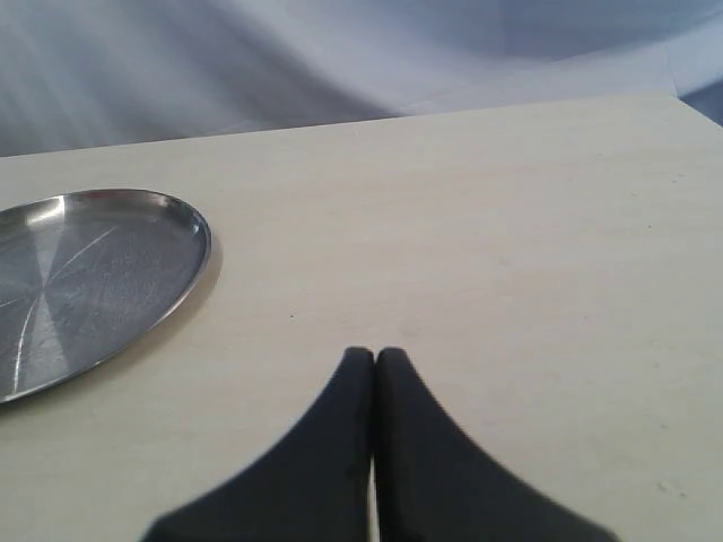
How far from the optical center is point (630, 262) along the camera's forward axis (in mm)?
388

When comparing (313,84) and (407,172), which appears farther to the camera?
(313,84)

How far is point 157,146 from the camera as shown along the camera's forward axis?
636mm

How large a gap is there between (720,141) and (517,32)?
37.0 centimetres

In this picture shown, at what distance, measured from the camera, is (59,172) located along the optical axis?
0.602 metres

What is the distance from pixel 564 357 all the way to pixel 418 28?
0.602m

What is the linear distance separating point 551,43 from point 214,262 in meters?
0.635

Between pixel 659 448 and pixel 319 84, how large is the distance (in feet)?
2.226

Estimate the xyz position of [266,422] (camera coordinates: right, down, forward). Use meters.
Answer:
(-0.051, 0.094, 0.301)

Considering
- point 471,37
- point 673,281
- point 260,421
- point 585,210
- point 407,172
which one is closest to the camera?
point 260,421

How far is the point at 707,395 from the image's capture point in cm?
29.8

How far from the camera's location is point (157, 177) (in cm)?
56.6

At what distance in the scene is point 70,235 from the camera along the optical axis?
18.39 inches

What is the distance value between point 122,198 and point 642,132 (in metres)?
0.492

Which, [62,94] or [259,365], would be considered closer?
[259,365]

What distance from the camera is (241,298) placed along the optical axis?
0.387 m

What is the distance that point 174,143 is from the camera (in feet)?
2.093

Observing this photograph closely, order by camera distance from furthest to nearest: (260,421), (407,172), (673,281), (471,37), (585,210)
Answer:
(471,37) → (407,172) → (585,210) → (673,281) → (260,421)

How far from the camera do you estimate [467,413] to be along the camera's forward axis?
29.3 centimetres

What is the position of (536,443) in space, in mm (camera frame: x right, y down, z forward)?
(87, 97, 279)

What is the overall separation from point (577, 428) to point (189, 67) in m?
0.724

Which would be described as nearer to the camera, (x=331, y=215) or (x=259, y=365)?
(x=259, y=365)

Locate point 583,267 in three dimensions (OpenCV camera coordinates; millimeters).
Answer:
(154, 13, 387)
